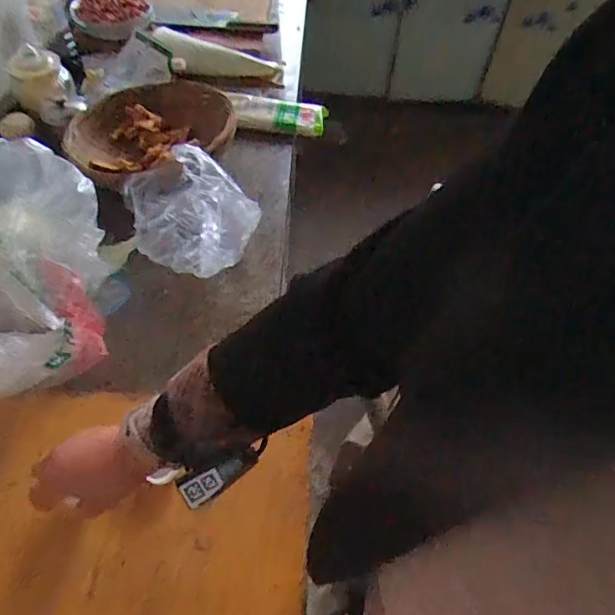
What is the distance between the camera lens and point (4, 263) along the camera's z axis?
61.9 centimetres

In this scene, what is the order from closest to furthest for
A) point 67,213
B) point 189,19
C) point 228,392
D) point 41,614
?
point 228,392 < point 41,614 < point 67,213 < point 189,19

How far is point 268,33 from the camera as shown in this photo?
4.083 ft

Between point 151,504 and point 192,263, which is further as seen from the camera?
point 192,263

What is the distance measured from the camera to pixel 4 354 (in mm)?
555

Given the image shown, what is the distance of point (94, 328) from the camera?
623 mm

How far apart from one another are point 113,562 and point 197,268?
420mm

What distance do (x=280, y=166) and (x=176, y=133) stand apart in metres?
0.205

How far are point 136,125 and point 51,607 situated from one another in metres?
0.812

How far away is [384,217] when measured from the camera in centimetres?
132.7

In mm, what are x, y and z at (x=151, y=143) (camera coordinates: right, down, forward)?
(-296, -310, 938)

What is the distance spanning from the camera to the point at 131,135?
3.117 ft

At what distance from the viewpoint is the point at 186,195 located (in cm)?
76.6

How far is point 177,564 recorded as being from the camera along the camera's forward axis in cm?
48.1

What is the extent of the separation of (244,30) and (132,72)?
0.349 meters

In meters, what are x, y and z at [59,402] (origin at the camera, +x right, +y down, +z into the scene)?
(-0.297, 0.114, 0.586)

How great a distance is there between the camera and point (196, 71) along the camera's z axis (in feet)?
3.523

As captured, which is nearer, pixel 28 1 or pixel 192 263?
pixel 192 263

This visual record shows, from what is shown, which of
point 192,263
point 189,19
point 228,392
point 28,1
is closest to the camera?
point 228,392

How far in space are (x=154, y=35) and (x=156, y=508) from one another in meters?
0.981

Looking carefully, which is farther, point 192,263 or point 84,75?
point 84,75

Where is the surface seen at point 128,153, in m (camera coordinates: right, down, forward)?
(-0.343, -0.294, 0.949)

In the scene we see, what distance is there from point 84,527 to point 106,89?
0.894 metres
